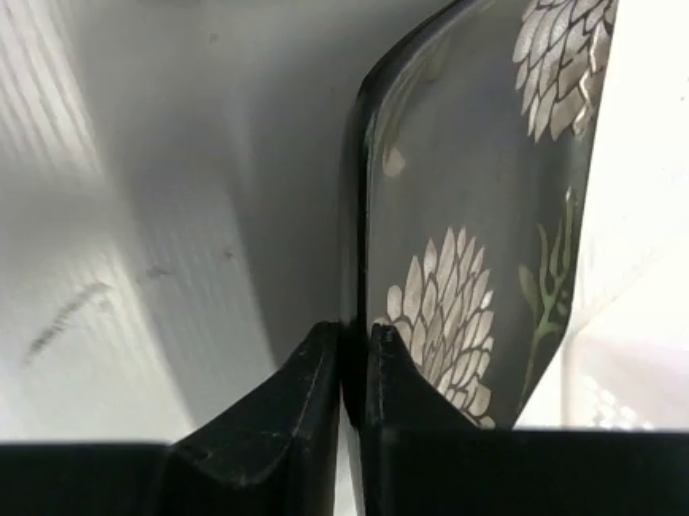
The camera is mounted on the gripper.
does the spot at x=583, y=397 exceed 80 cm in distance from the camera
Yes or no? Answer: No.
Report the depth value at the spot at x=213, y=177. Answer: 18.1 cm.
How far would I have to move to get from the spot at x=438, y=48 to the spot at x=46, y=64 in a straight line? Answer: 10.2 cm.
Depth order question: does the spot at x=438, y=48 come after the spot at x=551, y=156 going away from the camera? Yes or no? Answer: No.
Q: distance between the spot at x=392, y=424 and the spot at x=583, y=397? Answer: 30.2 cm.
Estimate how far from the lens the spot at x=288, y=262 is. Answer: 20.7 cm.
